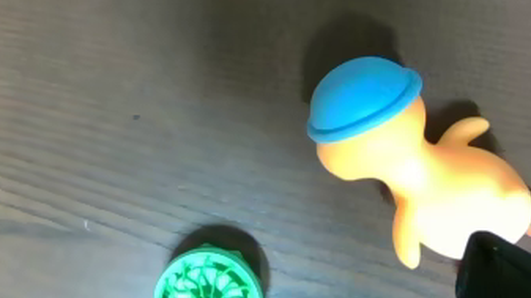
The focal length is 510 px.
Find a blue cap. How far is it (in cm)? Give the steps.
Pixel: (366, 92)
Edge pixels: (310, 119), (410, 69)
Size in the image = sqrt((410 - 310)^2 + (119 - 69)^2) = 112 px
Real size: about 4.7 cm
Distance = focal length * real size / size in the image = 510 * 4.7 / 112 = 21.4 cm
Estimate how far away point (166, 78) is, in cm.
27.7
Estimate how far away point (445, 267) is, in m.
0.24
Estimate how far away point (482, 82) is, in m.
0.26
